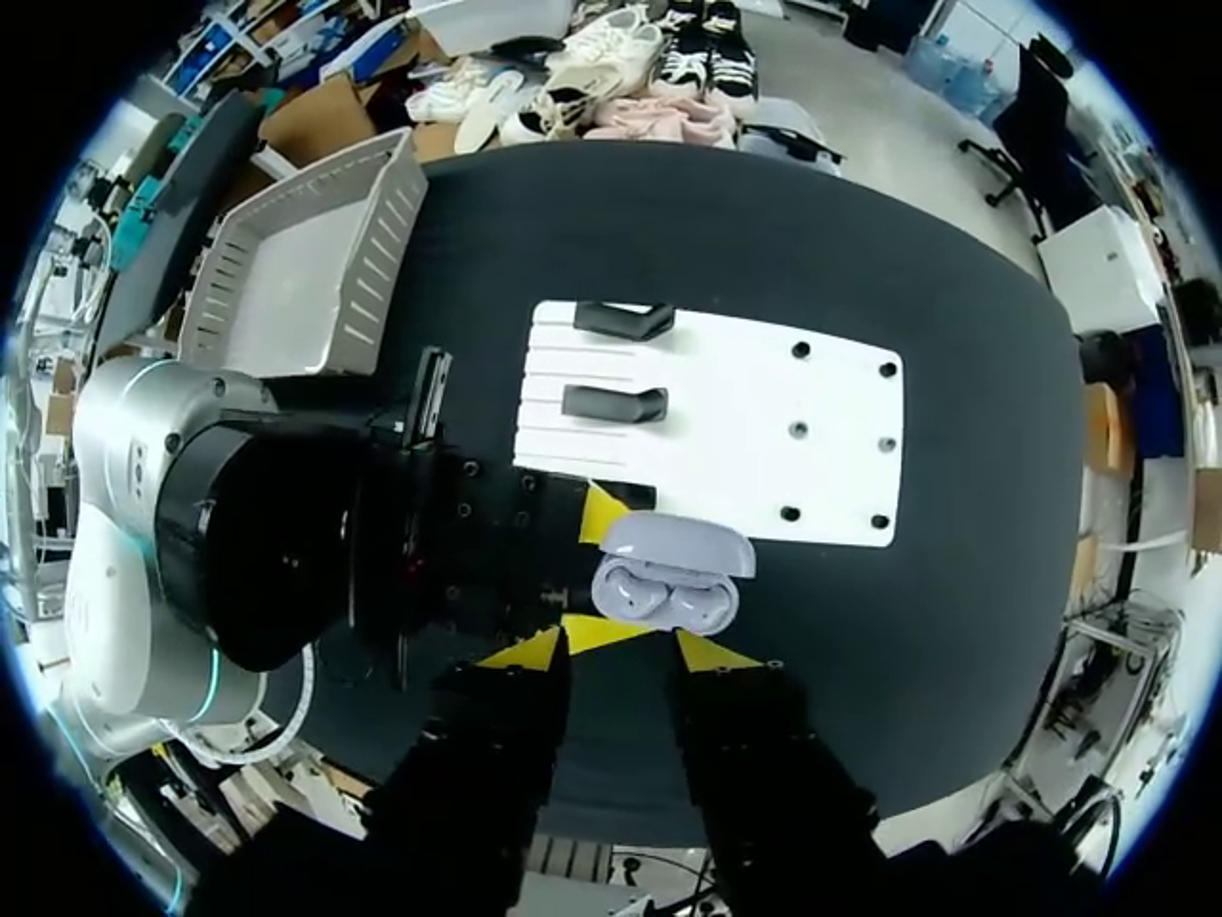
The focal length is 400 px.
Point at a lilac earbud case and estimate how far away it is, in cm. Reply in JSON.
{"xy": [669, 570], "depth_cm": 12.8}
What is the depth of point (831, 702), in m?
0.280
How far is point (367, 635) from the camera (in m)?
0.123
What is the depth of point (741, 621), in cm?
28.4
